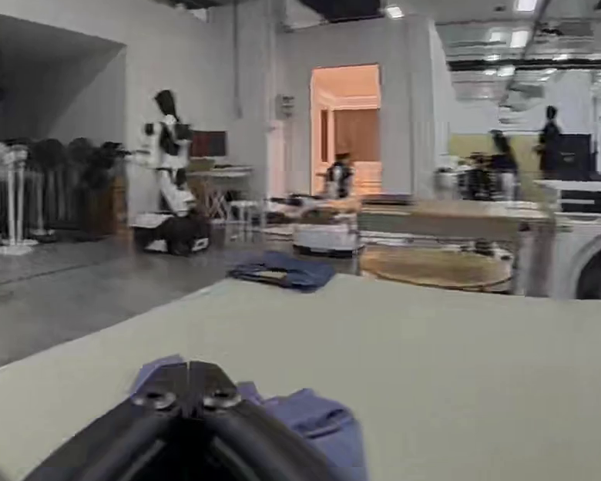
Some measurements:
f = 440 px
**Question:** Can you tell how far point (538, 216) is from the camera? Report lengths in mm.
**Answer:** 1622 mm

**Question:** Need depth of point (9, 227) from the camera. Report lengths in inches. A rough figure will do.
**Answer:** 141 in

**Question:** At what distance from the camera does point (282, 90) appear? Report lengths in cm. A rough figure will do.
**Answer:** 677 cm

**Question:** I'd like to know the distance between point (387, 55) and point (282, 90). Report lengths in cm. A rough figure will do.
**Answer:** 178 cm

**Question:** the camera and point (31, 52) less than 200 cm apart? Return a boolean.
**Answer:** False

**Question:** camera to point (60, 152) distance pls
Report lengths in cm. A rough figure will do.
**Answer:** 430 cm

